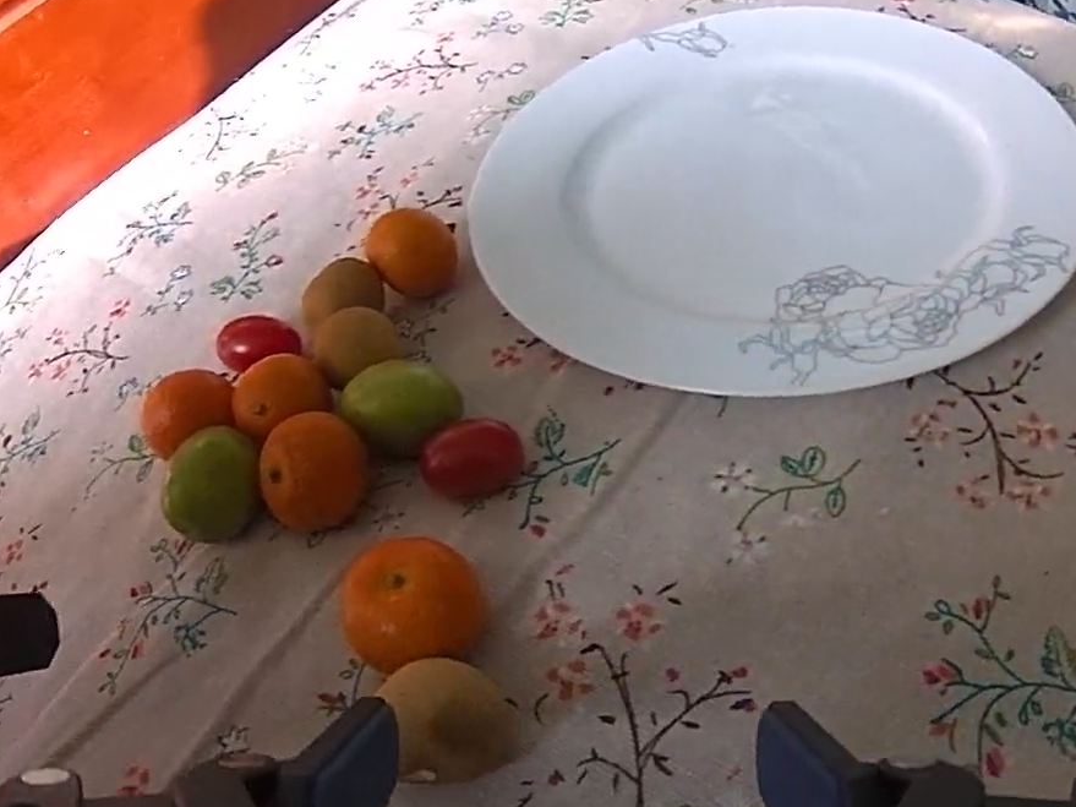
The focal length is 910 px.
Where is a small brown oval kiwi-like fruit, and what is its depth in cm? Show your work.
Pixel: (344, 285)
Opposite edges: (302, 302), (380, 278)
Span in the image = √((380 - 302)² + (302 - 278)²) = 82 px
Actual span ≈ 2.6 cm
Distance from the camera = focal length · actual span / span in the image = 910 · 2.6 / 82 = 28.9 cm
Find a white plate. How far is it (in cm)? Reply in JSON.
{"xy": [773, 197], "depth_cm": 27.3}
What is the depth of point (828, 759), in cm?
10.1
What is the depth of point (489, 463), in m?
0.228
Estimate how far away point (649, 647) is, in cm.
19.8
